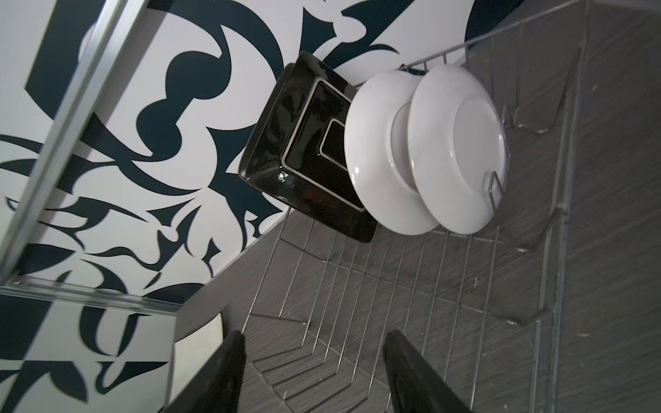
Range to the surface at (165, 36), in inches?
It's about 13.3 in away.
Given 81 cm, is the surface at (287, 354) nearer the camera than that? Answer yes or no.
Yes
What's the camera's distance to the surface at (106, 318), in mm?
The camera is 661 mm from the surface at (106, 318).
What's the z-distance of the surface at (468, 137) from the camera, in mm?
Roughly 226 mm from the viewpoint.
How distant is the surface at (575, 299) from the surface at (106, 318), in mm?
Just about 978 mm.
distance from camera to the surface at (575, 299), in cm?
Somewhere near 22.4 cm.
